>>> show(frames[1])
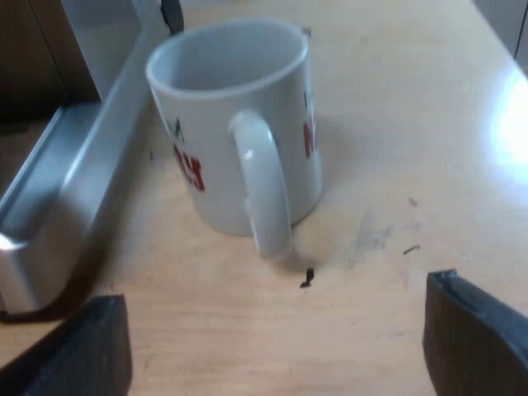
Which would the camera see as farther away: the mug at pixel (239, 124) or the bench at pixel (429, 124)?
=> The bench sits farther back.
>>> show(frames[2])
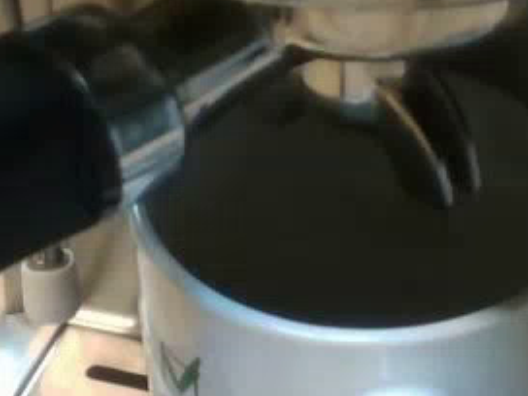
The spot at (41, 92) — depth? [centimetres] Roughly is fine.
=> It's 14 cm away.
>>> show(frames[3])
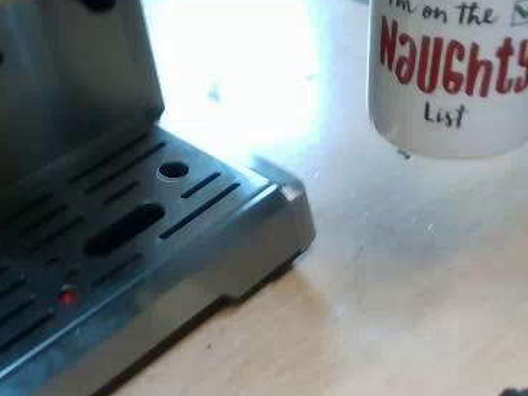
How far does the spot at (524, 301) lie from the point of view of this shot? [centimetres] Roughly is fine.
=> 52 cm, roughly.
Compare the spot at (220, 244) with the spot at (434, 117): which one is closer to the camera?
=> The spot at (434, 117) is closest.
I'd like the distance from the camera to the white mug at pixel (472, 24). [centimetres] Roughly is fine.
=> 36 cm.
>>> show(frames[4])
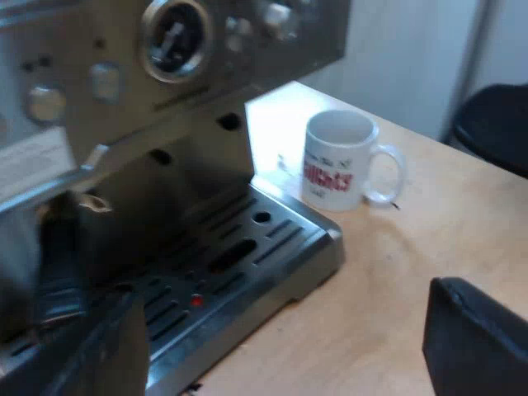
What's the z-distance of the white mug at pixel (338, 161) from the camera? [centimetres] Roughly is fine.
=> I'd estimate 53 cm.
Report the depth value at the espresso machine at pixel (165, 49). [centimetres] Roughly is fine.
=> It's about 26 cm away.
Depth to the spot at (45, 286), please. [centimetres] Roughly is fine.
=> Estimated at 24 cm.
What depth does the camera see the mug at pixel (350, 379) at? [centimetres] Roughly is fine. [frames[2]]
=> Roughly 18 cm from the viewpoint.
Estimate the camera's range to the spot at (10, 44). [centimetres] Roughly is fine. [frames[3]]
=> Estimated at 46 cm.
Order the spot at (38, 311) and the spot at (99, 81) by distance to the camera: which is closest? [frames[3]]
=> Pretty sure it's the spot at (38, 311).
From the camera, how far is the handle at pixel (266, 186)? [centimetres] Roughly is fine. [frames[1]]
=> About 21 cm.
